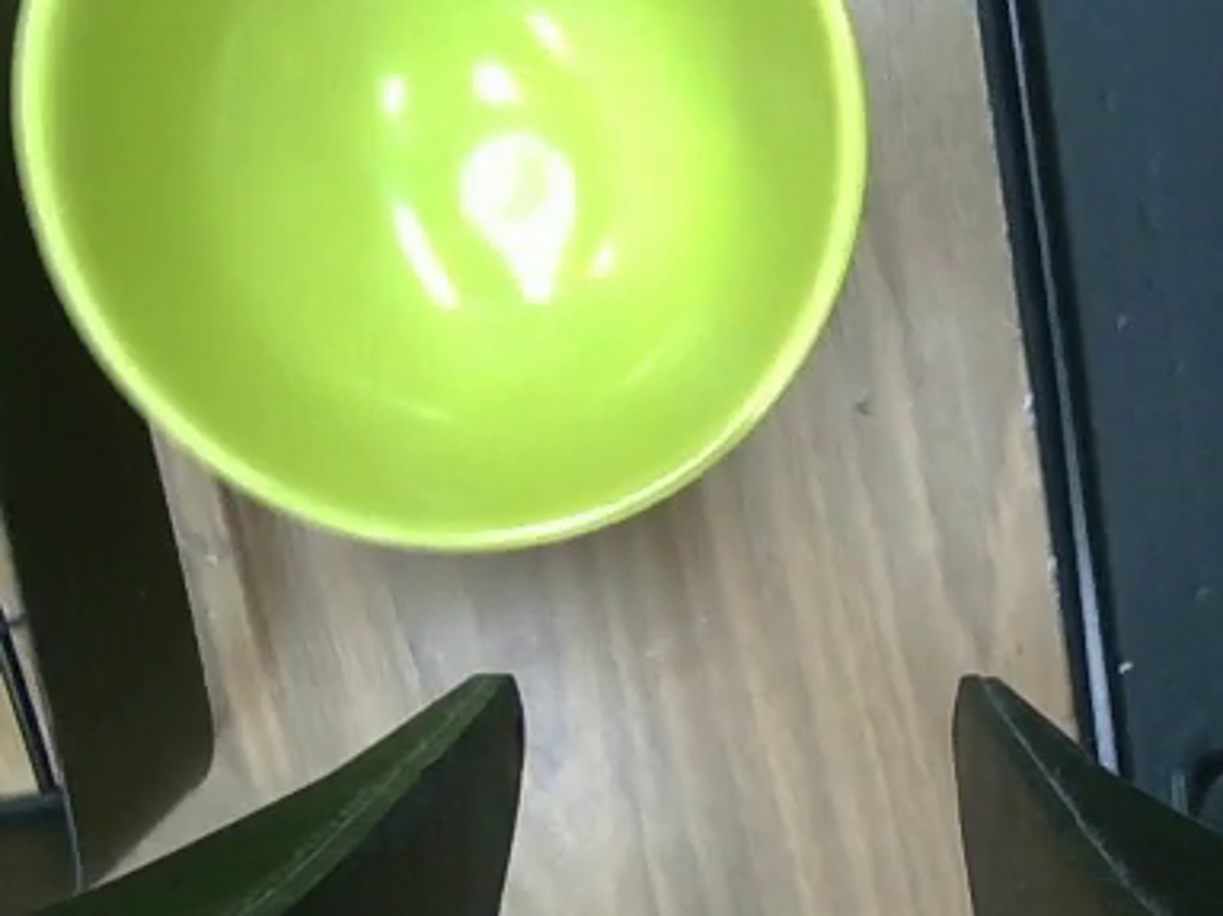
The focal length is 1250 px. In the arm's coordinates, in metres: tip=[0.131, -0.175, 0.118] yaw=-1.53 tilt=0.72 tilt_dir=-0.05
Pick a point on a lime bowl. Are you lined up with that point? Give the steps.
Lime bowl: pixel (442, 84)
Spot straight below the gripper: (718, 563)
Offset right in the picture ≈ -0.045 m
Offset up in the picture ≈ 0.088 m
Picture right, in the arm's axes = (cos(yaw), sin(yaw)) = (cos(-1.53), sin(-1.53)) = (0.041, -0.999)
Picture up, in the arm's axes = (-sin(yaw), cos(yaw)) = (0.999, 0.041)
Move = offset right * picture right + offset up * picture up = -0.045 * (0.041, -0.999) + 0.088 * (0.999, 0.041) = (0.086, 0.049) m
Target = tip + move = (0.131, -0.175) + (0.086, 0.049) = (0.217, -0.126) m
Length of the move = sqrt(0.086^2 + 0.049^2) = 0.099 m
Lined up (within 0.02 m)? 0.099 >= 0.02, so no
